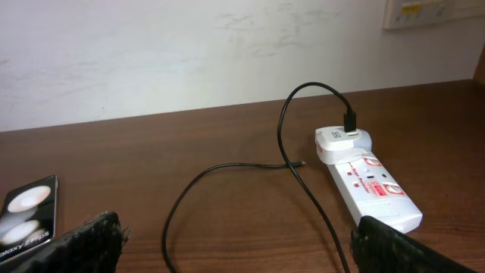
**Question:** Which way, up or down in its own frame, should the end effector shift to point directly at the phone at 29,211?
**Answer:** Down.

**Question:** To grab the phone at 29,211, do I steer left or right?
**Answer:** Left.

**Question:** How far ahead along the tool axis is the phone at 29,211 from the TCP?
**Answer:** 20.4 centimeters.

